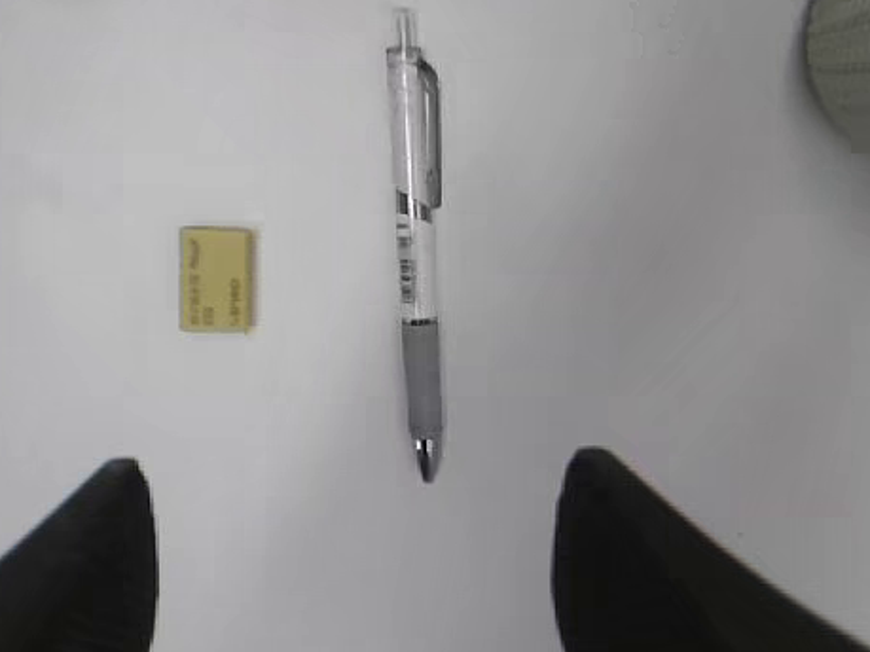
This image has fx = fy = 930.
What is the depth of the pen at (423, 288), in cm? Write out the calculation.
Real span ≈ 14.6 cm
Opposite edges: (409, 9), (434, 475)
Span in pixels = √((434 − 409)² + (475 − 9)²) = 467 px
Depth = focal length × real span / span in pixels = 930 × 14.6 / 467 = 29.1 cm
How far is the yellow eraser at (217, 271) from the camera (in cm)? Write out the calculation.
Real span ≈ 3.2 cm
Opposite edges: (217, 228), (217, 332)
Span in pixels = 332 − 228 = 104 px
Depth = focal length × real span / span in pixels = 930 × 3.2 / 104 = 28.6 cm
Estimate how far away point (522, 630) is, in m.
0.32
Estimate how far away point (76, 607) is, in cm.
9.0
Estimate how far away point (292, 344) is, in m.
0.30
